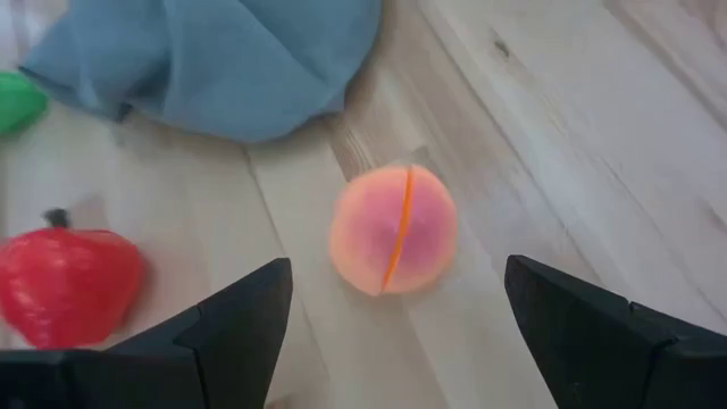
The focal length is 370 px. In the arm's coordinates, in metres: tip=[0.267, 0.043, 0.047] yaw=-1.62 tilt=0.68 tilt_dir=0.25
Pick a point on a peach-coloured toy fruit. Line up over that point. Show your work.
Peach-coloured toy fruit: pixel (392, 245)
Spot straight below the gripper: (410, 277)
Gap right in the image ≈ -0.006 m
Gap up in the image ≈ 0.011 m
Image right, in the arm's axes = (cos(yaw), sin(yaw)) = (cos(-1.62), sin(-1.62)) = (-0.049, -0.999)
Image up, in the arm's axes = (-sin(yaw), cos(yaw)) = (0.999, -0.049)
Move = gap right × image right + gap up × image up = -0.006 × (-0.049, -0.999) + 0.011 × (0.999, -0.049) = (0.011, 0.005) m
Target = tip + move = (0.267, 0.043) + (0.011, 0.005) = (0.278, 0.048) m
Distance to move = √(0.011² + 0.005²) = 0.012 m
Lined up to begin with (within 0.02 m)? 0.012 < 0.02, so yes
